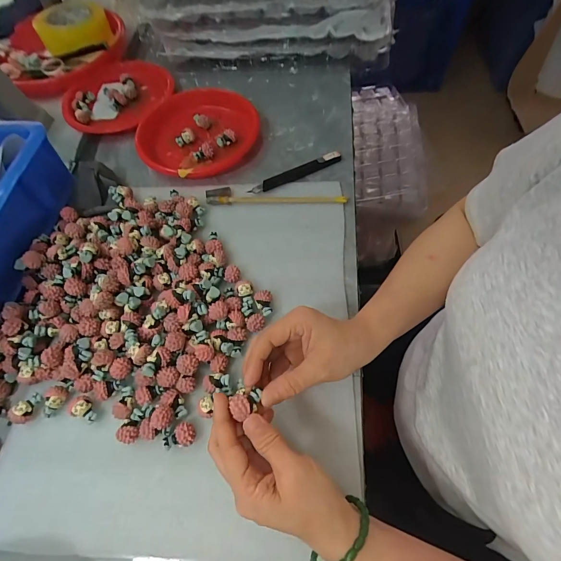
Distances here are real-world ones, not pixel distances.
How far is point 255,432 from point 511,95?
186.3cm

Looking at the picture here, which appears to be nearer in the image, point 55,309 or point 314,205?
point 55,309

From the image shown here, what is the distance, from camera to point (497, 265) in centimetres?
24.1

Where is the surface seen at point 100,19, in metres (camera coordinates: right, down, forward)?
(-0.347, -0.502, 0.630)

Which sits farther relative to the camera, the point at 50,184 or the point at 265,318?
the point at 50,184

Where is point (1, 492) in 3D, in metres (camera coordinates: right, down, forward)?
(-0.255, 0.193, 0.298)

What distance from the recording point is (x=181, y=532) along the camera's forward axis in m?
0.274

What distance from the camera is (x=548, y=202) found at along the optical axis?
22.0cm

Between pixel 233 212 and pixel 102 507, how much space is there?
0.334m

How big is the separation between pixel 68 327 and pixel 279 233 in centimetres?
25.4

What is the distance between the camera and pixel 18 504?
291 mm

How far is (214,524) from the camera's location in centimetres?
27.6

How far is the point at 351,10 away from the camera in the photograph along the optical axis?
49.0 cm

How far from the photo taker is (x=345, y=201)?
420mm

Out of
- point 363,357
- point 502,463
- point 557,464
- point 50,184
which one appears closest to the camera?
point 557,464

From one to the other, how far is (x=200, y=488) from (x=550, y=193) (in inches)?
14.02

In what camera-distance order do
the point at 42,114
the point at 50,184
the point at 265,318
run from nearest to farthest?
the point at 265,318 < the point at 50,184 < the point at 42,114

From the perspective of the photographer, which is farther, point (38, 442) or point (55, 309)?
point (55, 309)

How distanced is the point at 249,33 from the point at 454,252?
478 millimetres

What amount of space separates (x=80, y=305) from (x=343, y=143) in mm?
406

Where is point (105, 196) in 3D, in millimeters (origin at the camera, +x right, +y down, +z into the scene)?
(-236, -114, 442)

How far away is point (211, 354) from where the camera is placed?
1.035ft

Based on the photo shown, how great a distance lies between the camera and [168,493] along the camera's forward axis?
287 millimetres
